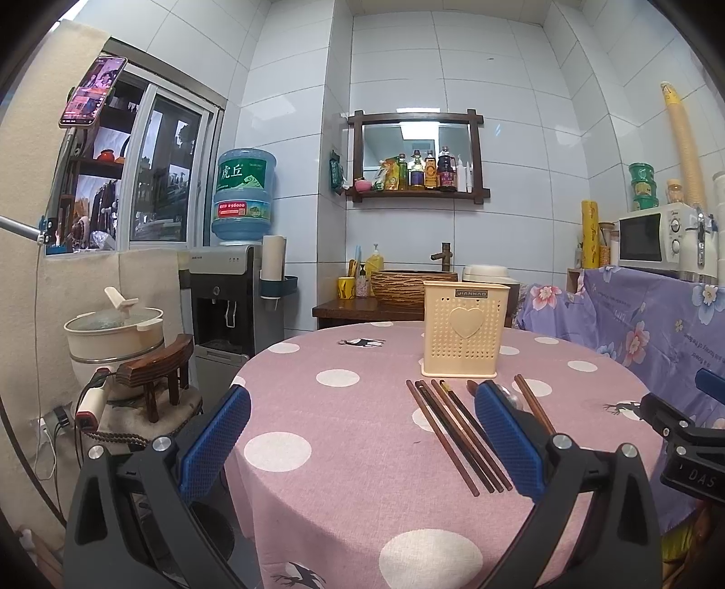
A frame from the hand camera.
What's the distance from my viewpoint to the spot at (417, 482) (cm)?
20.7 cm
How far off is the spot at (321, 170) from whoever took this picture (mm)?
1129 mm
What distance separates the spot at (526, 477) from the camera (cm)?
6.0 cm
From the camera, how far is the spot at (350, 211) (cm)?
149.9 cm
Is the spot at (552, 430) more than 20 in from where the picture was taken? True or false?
false
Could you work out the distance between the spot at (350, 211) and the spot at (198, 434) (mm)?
1536 mm
